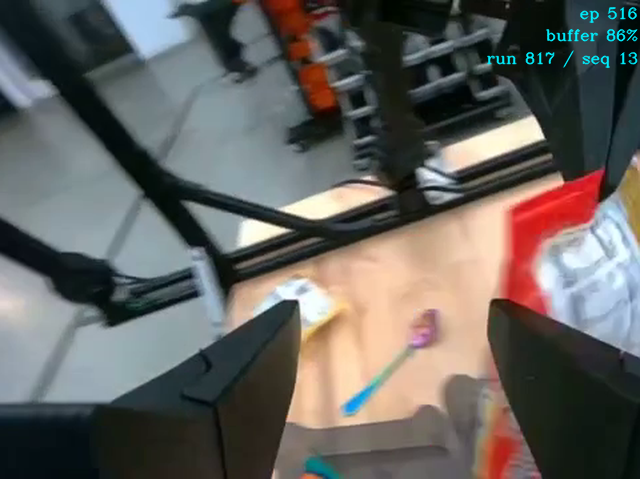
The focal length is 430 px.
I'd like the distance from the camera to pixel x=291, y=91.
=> 2.8m
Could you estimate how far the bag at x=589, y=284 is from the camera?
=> 0.1m
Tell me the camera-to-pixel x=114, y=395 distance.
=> 2.0m
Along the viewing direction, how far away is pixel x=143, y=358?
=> 2.1m
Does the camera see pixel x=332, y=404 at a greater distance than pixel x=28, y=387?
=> no
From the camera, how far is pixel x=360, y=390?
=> 0.6m
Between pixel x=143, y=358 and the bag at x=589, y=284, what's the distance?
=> 2.3m
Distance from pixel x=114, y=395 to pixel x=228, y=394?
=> 2.3m
